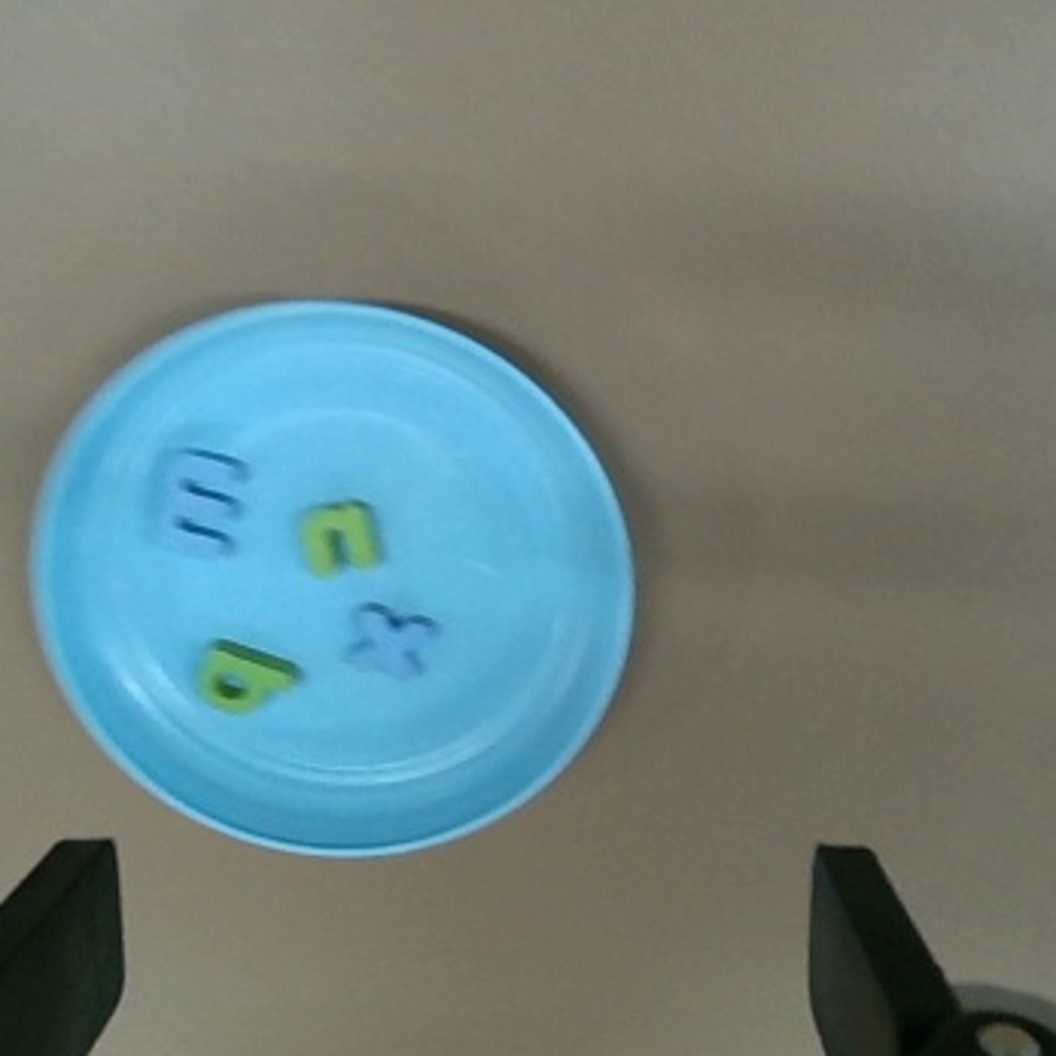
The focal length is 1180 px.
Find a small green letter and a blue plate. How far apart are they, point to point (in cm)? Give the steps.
Small green letter: at (241, 680), depth ≈ 42.7 cm
Blue plate: at (336, 591), depth ≈ 41.7 cm
Offset across the image ≈ 4.9 cm
Depth offset = 42.7 − 41.7 = 1.0 cm
Straight-line distance = √(offset across the image² + depth offset²) = √(4.9² + 1.0²) = 5.0 cm
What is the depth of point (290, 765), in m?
0.434
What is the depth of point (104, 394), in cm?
37.3
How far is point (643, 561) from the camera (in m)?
0.423
